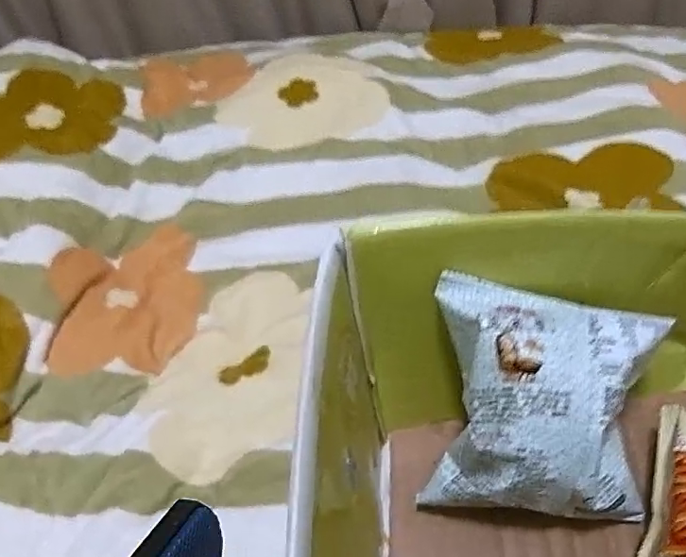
Q: How far does the camera sit from the point at (535,497)? I need it in cm.
A: 25.7
Q: Pick the nearer of the point at (156,190) and the point at (515,382).
A: point at (515,382)
Q: depth from camera for the point at (187,66)
I need it in cm.
A: 122.0
Q: So which is further, the point at (249,109) or the point at (34,364)?
A: point at (249,109)
Q: What's the range from the camera to the point at (138,354)? I need it in cm.
A: 70.2
Q: Say how far the point at (535,497) is from the point at (249,109). I need it in cm.
A: 91.3
